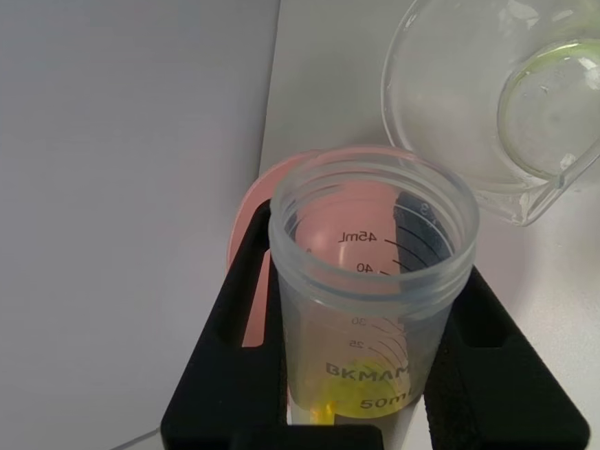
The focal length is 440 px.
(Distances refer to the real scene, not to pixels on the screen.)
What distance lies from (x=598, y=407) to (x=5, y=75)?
34.7 cm

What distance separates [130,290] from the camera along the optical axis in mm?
312

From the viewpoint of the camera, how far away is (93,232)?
28.3 centimetres

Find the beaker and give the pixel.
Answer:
(517, 99)

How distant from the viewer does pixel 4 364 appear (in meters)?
0.26

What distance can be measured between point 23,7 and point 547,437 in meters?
0.28

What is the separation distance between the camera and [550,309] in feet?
0.77

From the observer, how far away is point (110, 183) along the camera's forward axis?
0.28 meters

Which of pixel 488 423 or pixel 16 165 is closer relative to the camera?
pixel 488 423

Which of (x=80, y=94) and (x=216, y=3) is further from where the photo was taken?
(x=216, y=3)

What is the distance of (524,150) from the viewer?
23.0 centimetres

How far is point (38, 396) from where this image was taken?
283 millimetres

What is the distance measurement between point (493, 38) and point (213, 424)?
0.25m

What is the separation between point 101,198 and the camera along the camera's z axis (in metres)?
0.28

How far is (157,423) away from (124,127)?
238mm

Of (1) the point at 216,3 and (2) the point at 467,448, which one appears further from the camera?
(1) the point at 216,3

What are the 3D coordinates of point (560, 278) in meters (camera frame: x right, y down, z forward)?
(0.137, 0.028, 0.229)

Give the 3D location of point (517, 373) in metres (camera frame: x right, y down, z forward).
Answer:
(0.036, 0.024, 0.072)
